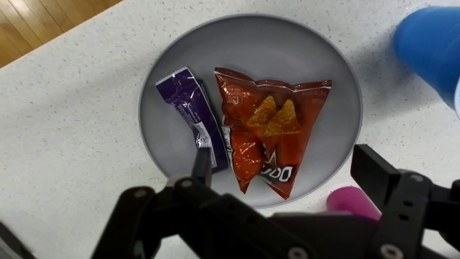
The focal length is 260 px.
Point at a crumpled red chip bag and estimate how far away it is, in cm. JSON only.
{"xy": [287, 140], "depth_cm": 28.1}
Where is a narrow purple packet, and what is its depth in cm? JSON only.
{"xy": [191, 100], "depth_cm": 28.5}
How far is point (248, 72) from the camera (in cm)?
29.4
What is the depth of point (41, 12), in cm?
108.8
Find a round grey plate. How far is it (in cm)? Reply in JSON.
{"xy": [265, 43], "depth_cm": 27.7}
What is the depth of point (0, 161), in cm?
37.1
